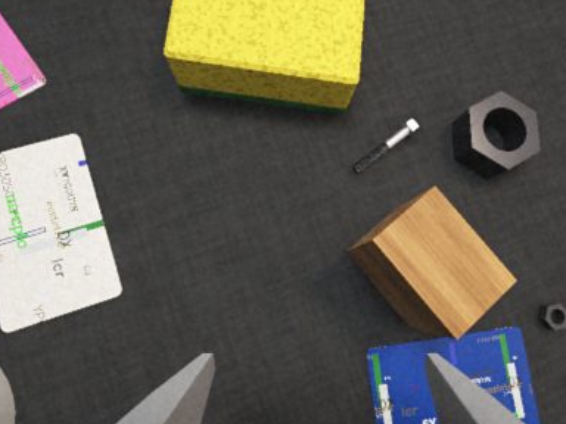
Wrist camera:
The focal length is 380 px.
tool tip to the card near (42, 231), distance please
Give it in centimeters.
Something like 15.7 centimeters.

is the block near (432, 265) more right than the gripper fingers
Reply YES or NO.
YES

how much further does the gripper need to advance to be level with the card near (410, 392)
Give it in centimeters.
6.6 centimeters from the fingertips.

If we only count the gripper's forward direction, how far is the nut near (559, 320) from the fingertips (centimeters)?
That'd be 8.9 centimeters.

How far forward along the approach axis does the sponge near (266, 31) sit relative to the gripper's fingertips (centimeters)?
10.5 centimeters from the fingertips.

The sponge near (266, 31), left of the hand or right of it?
That's left.

